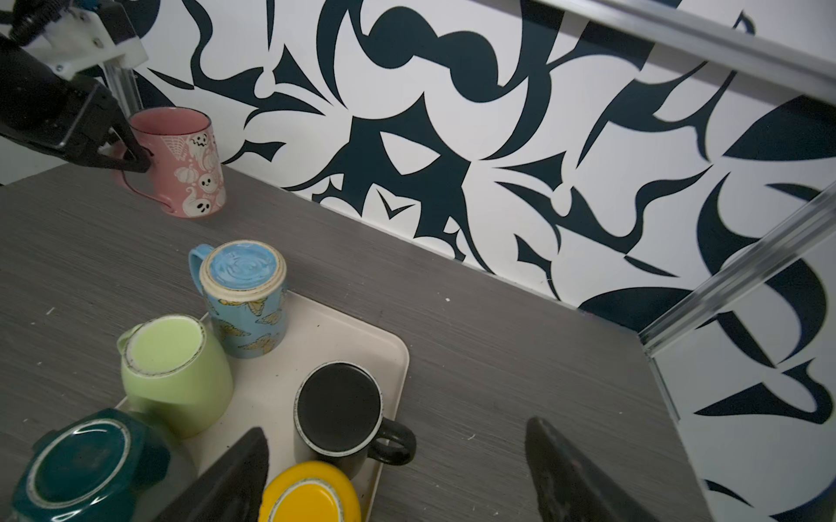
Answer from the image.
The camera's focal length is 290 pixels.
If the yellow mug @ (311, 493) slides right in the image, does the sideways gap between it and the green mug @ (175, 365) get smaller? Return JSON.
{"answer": "no"}

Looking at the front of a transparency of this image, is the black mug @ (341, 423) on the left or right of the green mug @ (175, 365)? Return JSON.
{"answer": "right"}

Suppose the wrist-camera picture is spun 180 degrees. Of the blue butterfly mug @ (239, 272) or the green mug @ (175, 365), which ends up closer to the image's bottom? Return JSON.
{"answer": "the blue butterfly mug"}

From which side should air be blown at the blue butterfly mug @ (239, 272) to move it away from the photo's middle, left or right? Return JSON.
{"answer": "right"}

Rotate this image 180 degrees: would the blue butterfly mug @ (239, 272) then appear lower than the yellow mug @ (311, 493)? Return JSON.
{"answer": "yes"}

